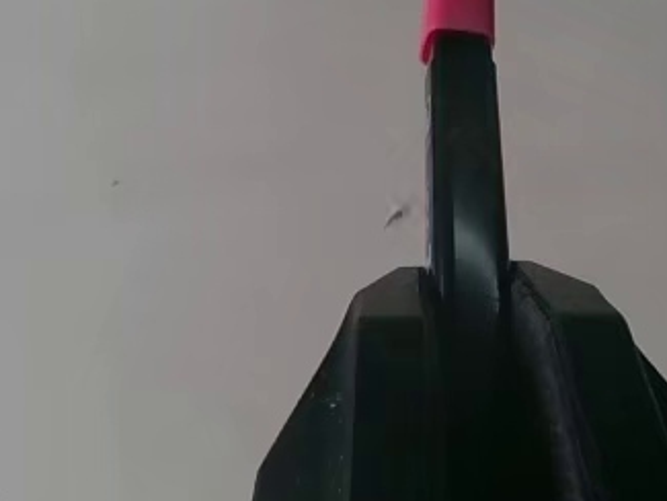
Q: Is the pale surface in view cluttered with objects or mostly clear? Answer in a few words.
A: Mostly clear
Q: Check whether the distance from the camera to the spot at (423, 288) is below 20cm. Write 1 for yes and 0 for no.
A: 1
Q: The spot at (142, 460) or the point near (466, 173): which one is nearer the camera? Reply in plain English.
A: The point near (466, 173) is the nearer one.
Q: Along the viewing direction, how far away is the spot at (454, 185) in centimetres? Reply in plain English.
A: It's roughly 9.3cm from the lens.
Q: Pick the farther one: the spot at (185, 370) or the spot at (512, 491). Reply in plain English.
A: The farther one is the spot at (185, 370).
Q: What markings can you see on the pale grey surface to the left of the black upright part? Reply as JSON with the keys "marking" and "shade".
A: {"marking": "a few small smudges or specks", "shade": "dark"}
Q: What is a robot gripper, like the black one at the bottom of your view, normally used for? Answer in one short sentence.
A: It is used to grasp and hold objects.
